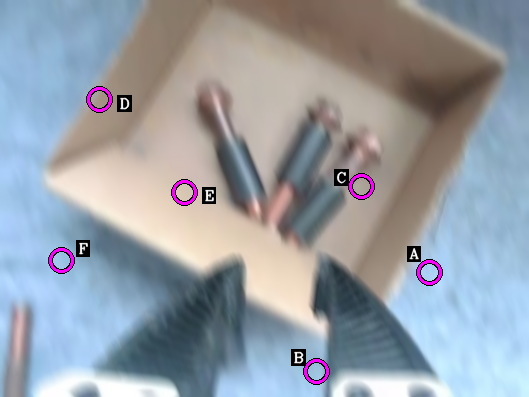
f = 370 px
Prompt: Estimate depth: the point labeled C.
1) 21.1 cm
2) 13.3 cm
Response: 1

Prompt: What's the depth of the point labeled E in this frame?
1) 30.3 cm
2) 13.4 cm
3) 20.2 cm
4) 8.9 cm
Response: 3

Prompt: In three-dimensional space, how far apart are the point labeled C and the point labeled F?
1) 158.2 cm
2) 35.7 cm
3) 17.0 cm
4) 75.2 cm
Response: 3

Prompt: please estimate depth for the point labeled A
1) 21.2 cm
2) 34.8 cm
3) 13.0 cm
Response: 1

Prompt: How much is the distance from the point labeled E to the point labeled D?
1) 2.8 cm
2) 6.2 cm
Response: 2

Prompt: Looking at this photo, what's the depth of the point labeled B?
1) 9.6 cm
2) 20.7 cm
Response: 2

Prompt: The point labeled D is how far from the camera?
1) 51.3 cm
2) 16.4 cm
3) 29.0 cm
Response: 2

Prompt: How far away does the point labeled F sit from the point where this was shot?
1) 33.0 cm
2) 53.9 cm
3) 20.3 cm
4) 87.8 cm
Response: 3

